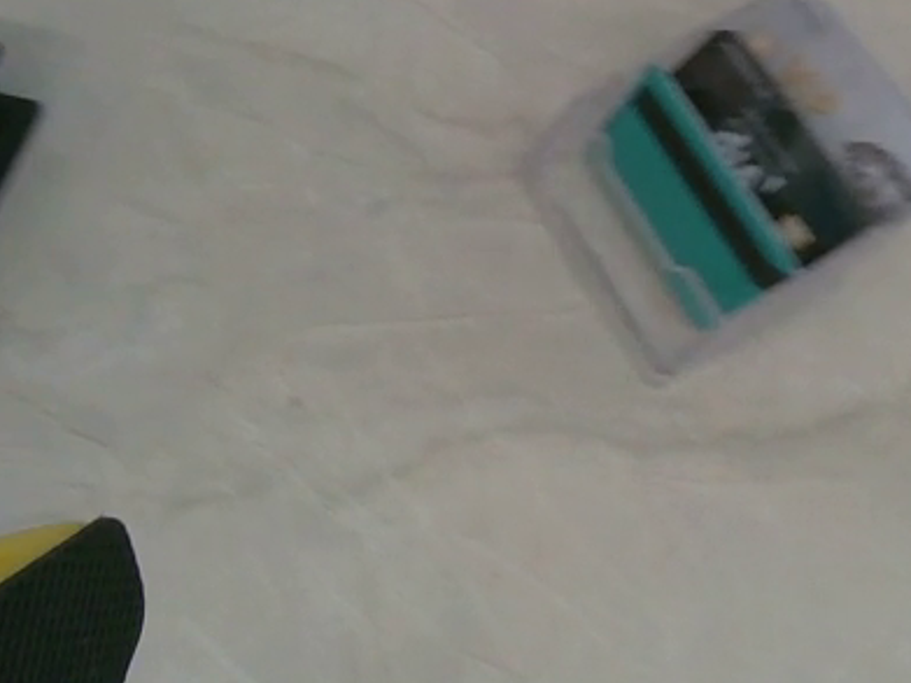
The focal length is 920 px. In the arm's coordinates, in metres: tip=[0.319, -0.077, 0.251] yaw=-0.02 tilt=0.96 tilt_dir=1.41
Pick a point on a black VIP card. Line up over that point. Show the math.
Black VIP card: at (760, 134)
Spot straight below the gripper: (444, 669)
Error right in the picture ≈ 0.099 m
Error up in the picture ≈ 0.176 m
Picture right, in the arm's axes = (cos(yaw), sin(yaw)) = (cos(-0.02), sin(-0.02)) = (1.000, -0.020)
Picture up, in the arm's axes = (-sin(yaw), cos(yaw)) = (0.020, 1.000)
Move = error right * picture right + error up * picture up = 0.099 * (1.000, -0.020) + 0.176 * (0.020, 1.000) = (0.103, 0.174) m
Target = tip + move = (0.319, -0.077) + (0.103, 0.174) = (0.422, 0.097) m
Length of the move = sqrt(0.103^2 + 0.174^2) = 0.202 m
Already lined up (within 0.02 m)? 0.202 >= 0.02, so no
